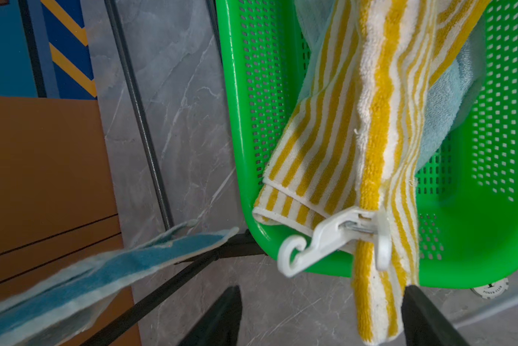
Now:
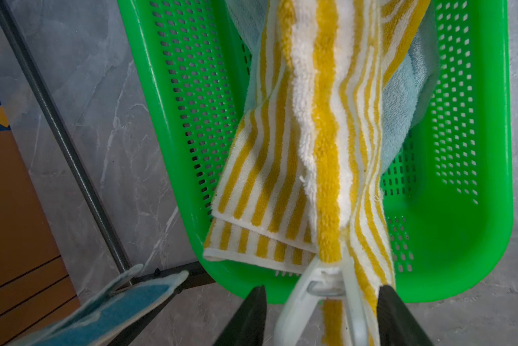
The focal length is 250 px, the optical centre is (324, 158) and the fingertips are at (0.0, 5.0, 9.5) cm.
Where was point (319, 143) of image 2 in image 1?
[376, 99]
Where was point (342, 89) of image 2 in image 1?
[399, 61]
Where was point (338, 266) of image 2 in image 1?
[374, 212]
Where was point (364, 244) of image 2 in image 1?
[397, 218]
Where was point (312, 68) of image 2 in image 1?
[382, 35]
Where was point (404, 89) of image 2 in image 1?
[449, 90]
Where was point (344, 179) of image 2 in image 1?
[391, 136]
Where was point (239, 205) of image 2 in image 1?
[287, 176]
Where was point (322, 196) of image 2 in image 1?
[371, 147]
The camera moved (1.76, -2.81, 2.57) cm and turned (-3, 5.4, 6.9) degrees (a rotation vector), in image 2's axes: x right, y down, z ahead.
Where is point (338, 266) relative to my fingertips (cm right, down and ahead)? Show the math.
Same point in image 1: (374, 212)
Lens distortion: small
Without the rotation = (374, 212) rotated by (3, -5.4, -6.9) degrees = (355, 193)
Disparity in y = 193 − 266 = -73 px
Pixels from centre = 193 − 158 = 35 px
Depth = (focal length × move down − pixels from centre × move ahead) / disparity = (250 × (-2.81) − 35 × 2.57) / (-73) = (-702.5 − 89.95) / (-73) = -792.45 / (-73) = 10.9 cm
Right of the camera ≈ 0.6 cm
Down from the camera ≈ 4.4 cm
From the fingertips = (right, down, depth) − fingertips = (0.6, 4.4, 10.9) − (0.0, 5.0, 9.5) = (0.6, -0.6, 1.4) cm
Between the fingers? maybe
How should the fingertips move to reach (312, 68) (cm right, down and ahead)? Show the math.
Same point in image 1: (382, 35)
Lens distortion: small, but non-square pixels can throw off triangulation
Depth ≈ 9.0 cm
Right of the camera ≈ -0.4 cm
Down from the camera ≈ -3.0 cm
From the fingertips = (right, down, depth) − fingertips = (-0.4, -3.0, 9.0) − (0.0, 5.0, 9.5) = (-0.4, -8.0, -0.5) cm
Between the fingers? no
